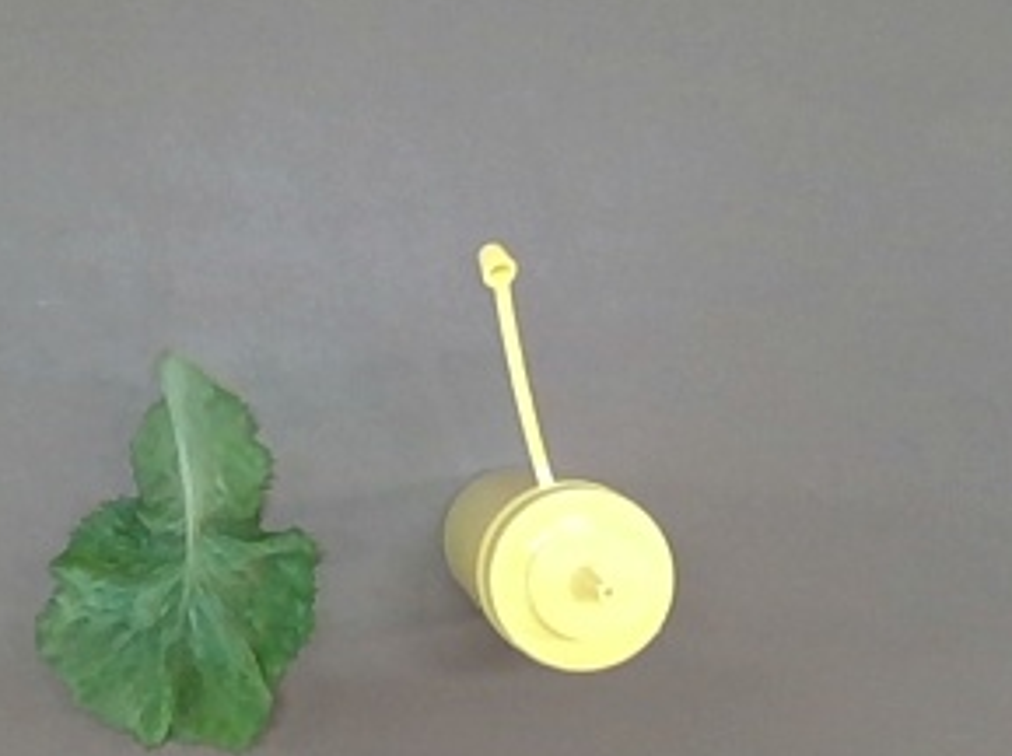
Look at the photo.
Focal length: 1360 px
The lettuce leaf has a width of 111 mm.
The z-distance from the camera to the yellow squeeze bottle is 438 mm.
The lettuce leaf sits 594 mm from the camera.
